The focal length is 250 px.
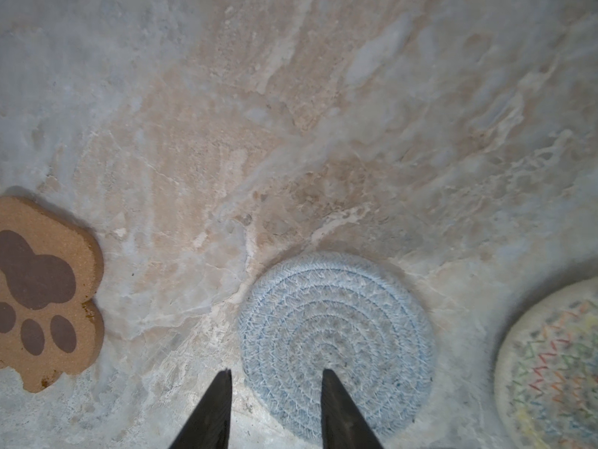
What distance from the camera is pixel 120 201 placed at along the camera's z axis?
6.24 inches

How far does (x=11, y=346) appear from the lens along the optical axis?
16.3 cm

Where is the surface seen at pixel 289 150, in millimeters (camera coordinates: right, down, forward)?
(-7, -40, 147)

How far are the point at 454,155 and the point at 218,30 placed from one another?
0.479ft

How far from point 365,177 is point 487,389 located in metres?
0.126

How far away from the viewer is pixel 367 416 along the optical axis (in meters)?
0.148

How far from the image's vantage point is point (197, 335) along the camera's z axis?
0.513 feet

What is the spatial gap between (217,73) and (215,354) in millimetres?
162

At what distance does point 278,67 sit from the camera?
0.146 m

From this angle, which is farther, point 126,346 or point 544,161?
point 126,346

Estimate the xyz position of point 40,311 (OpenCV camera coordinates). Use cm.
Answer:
(-18.5, 5.7, 15.8)

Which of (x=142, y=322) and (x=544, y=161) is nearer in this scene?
(x=544, y=161)

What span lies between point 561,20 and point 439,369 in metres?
0.169

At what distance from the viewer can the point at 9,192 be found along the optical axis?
0.542ft

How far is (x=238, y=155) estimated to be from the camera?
15.0cm

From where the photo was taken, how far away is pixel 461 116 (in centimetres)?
14.1

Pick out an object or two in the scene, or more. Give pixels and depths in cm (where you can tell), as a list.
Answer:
- patterned coaster [573, 361]
- blue knit coaster [336, 330]: 14.7 cm
